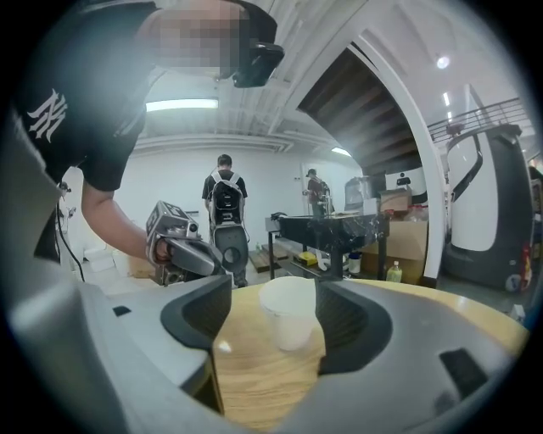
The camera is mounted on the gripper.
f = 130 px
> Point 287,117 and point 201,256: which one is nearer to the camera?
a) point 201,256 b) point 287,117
a) point 201,256
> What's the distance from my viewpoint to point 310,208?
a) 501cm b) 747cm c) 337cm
c) 337cm
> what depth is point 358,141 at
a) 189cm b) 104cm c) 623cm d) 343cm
a) 189cm
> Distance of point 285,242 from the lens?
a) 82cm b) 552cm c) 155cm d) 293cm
d) 293cm
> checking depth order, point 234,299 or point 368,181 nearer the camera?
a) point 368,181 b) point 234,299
b) point 234,299
